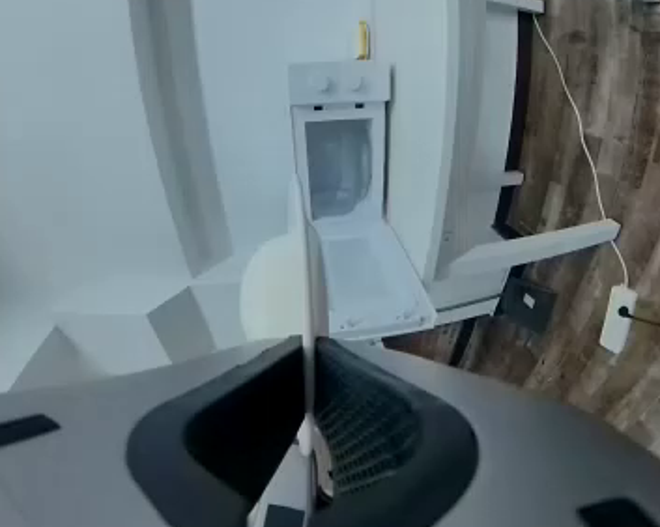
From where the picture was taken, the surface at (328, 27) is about 72.3 cm away.
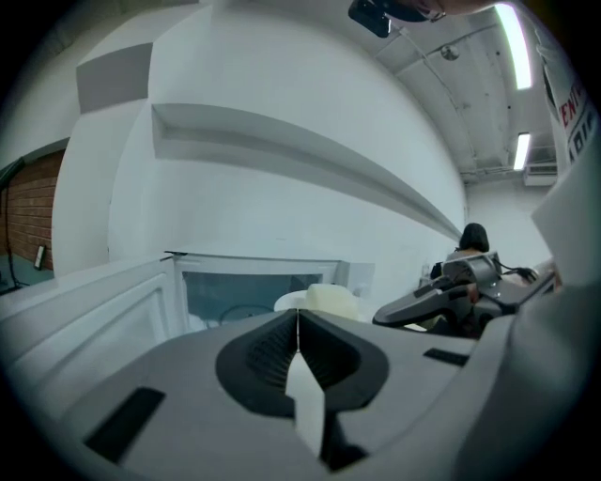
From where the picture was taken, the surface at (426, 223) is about 126.4 cm away.
